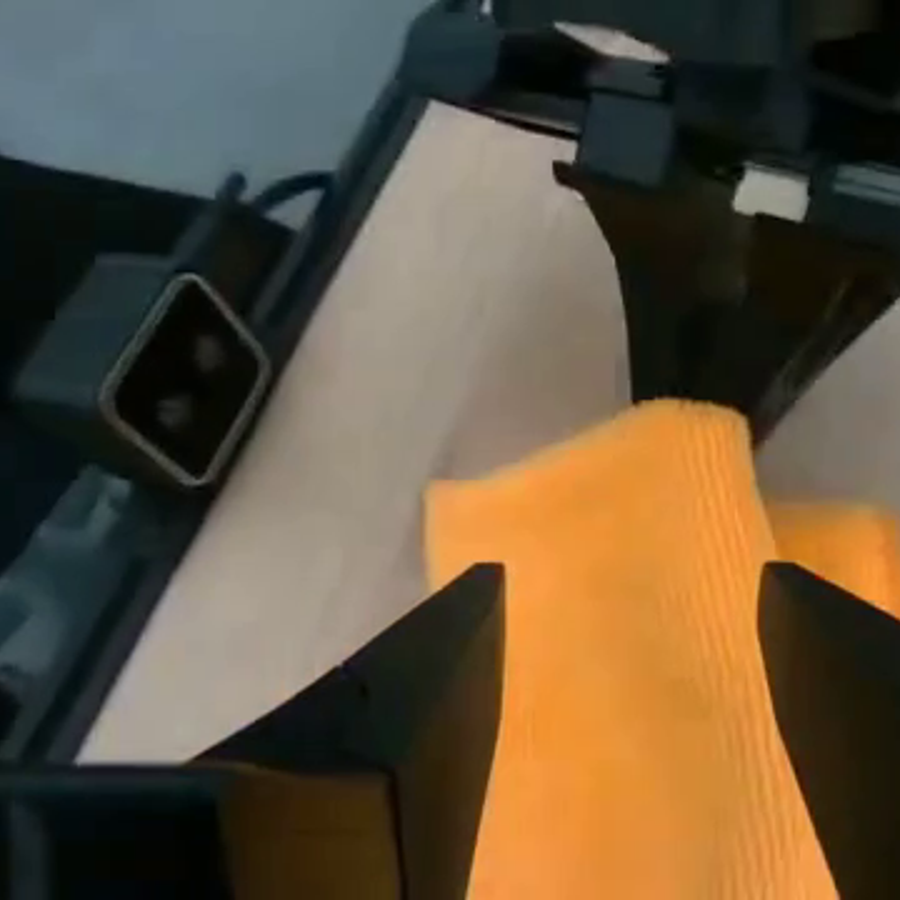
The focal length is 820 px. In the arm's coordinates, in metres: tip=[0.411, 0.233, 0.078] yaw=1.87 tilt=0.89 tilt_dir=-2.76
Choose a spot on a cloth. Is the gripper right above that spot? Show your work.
Cloth: at (643, 801)
Going straight down, the gripper lands at: (652, 695)
Error right in the picture ≈ -0.003 m
Error up in the picture ≈ -0.019 m
Picture right, in the arm's axes = (cos(yaw), sin(yaw)) = (cos(1.87), sin(1.87)) = (-0.295, 0.956)
Picture up, in the arm's axes = (-sin(yaw), cos(yaw)) = (-0.956, -0.295)
Move = error right * picture right + error up * picture up = -0.003 * (-0.295, 0.956) + (-0.019) * (-0.956, -0.295) = (0.019, 0.003) m
Target = tip + move = (0.411, 0.233) + (0.019, 0.003) = (0.430, 0.236) m
Length of the move = sqrt(0.019^2 + 0.003^2) = 0.019 m
Lined up (within 0.02 m)? 0.019 < 0.02, so yes
